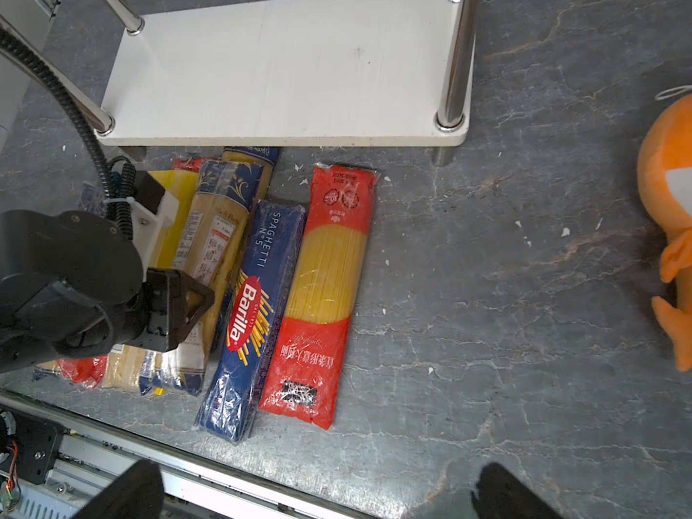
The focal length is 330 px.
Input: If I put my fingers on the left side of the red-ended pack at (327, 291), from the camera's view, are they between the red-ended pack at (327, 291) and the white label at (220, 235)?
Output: Yes
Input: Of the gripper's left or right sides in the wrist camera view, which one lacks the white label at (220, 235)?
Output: Right
